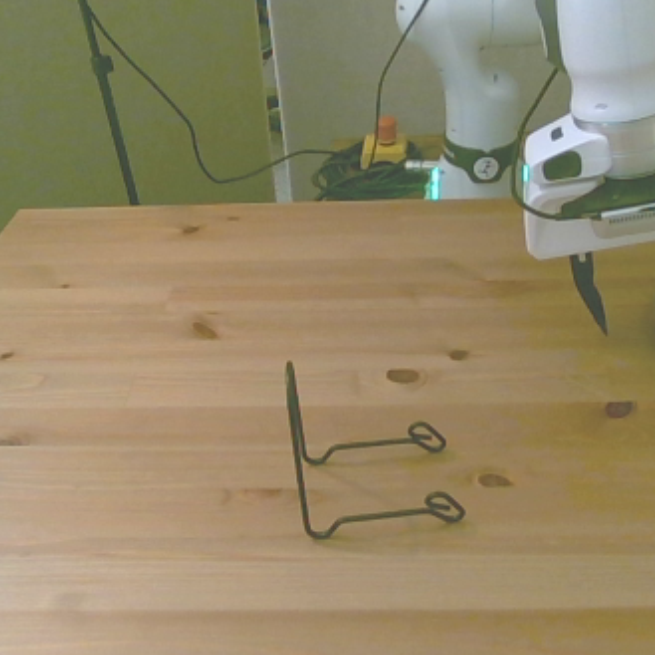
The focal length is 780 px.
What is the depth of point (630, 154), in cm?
60.5
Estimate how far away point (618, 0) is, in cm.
55.0
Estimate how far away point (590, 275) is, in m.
0.70
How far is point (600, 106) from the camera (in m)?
0.60
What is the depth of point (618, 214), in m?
0.66
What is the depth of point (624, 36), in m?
0.56
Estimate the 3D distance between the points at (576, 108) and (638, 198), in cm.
9.8
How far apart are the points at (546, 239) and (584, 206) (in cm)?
4.4
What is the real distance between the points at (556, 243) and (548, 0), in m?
0.20
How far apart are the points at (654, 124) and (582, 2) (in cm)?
10.8
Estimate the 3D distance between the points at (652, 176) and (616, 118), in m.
0.07
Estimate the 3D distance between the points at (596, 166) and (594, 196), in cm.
4.4
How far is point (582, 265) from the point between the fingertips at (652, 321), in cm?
9.7
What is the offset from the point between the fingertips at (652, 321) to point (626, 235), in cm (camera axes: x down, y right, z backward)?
-7.8, -4.5, 6.2
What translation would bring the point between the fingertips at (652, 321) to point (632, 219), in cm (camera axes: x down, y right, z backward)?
-9.1, -4.3, 7.0
